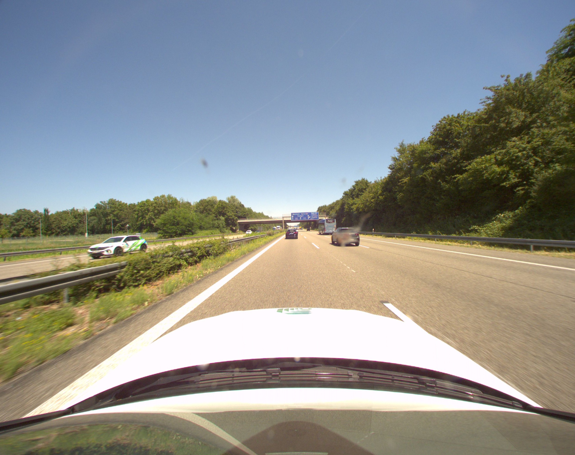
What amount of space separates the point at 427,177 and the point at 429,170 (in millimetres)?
978

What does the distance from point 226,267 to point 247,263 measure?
107cm

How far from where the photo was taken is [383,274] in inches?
277

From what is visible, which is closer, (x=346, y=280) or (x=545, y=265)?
(x=346, y=280)

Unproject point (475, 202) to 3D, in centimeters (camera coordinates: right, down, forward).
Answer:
(2008, -254, 2343)

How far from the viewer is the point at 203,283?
244 inches

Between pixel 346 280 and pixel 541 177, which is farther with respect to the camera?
pixel 541 177

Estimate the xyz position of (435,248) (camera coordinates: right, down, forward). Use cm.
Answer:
(1013, 152, 1511)

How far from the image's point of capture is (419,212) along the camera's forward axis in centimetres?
3064

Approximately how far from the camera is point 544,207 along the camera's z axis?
15.3 m

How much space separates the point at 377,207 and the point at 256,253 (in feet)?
115

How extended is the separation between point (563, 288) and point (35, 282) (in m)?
10.9

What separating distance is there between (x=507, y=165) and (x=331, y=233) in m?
29.2

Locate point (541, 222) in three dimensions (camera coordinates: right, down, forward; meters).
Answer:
(16.64, -0.23, 14.30)

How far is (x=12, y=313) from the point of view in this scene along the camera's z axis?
4.17 metres

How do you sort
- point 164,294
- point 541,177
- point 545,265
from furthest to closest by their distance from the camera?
point 541,177 → point 545,265 → point 164,294

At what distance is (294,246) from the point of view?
721 inches

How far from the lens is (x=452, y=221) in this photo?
23.4 meters

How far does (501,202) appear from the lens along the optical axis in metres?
19.4

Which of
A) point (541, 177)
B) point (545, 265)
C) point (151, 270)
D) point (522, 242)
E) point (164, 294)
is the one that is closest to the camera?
point (164, 294)

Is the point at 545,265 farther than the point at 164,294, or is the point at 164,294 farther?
the point at 545,265

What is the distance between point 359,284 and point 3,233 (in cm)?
12049

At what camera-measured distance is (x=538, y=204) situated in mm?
15403
